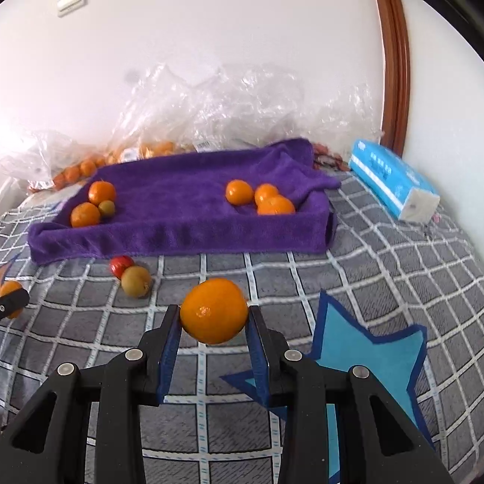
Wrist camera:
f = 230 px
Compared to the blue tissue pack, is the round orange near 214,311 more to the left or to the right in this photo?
Left
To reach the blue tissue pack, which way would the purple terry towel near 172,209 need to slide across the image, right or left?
Right
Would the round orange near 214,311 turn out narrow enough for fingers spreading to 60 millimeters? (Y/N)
Y
